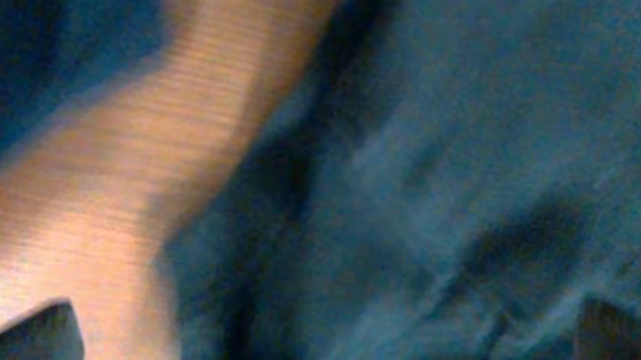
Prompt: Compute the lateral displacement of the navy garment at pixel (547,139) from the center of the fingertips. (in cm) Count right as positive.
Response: 7.2

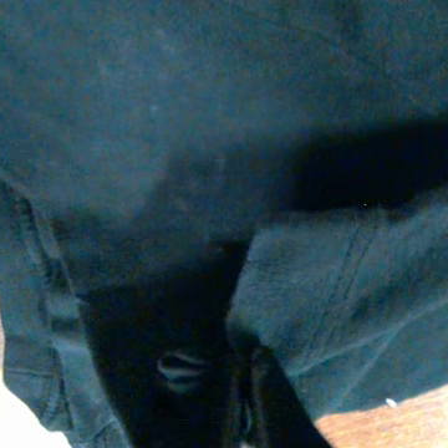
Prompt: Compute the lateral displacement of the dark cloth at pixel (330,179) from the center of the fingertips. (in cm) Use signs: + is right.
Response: 2.6

